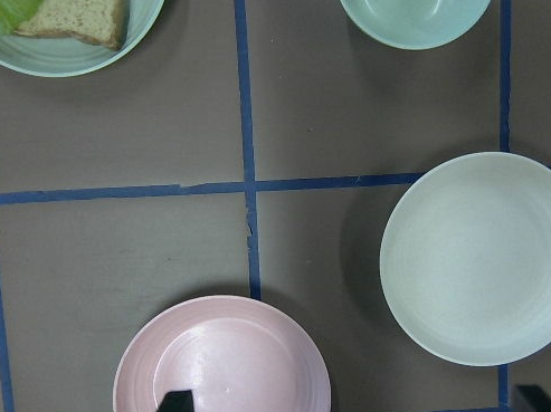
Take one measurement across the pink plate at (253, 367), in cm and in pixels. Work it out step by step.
Real size ≈ 20.6 cm
Edges: (114, 387), (329, 387)
Apparent size = 329 - 114 = 215 px
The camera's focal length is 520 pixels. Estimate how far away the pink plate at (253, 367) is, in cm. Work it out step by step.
Distance from the camera = focal length × real size / apparent size = 520 × 20.6 / 215 = 49.8 cm
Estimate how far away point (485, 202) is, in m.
0.496
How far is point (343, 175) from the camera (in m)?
0.493
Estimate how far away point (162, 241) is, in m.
0.493
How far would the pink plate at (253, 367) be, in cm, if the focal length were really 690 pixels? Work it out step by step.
Distance from the camera = focal length × real size / apparent size = 690 × 20.6 / 215 = 66.1 cm
